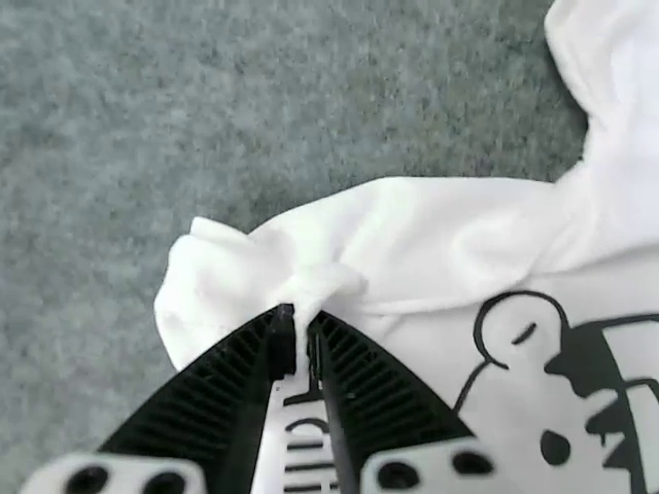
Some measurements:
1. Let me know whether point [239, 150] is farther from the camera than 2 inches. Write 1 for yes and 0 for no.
1
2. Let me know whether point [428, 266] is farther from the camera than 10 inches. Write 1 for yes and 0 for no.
0
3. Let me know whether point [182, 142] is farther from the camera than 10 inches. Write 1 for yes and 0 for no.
0
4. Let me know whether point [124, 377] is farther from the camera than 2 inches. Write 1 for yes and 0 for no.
1
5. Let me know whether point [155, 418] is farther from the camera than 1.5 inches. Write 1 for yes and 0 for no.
1
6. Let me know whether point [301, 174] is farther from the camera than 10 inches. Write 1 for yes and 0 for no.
0
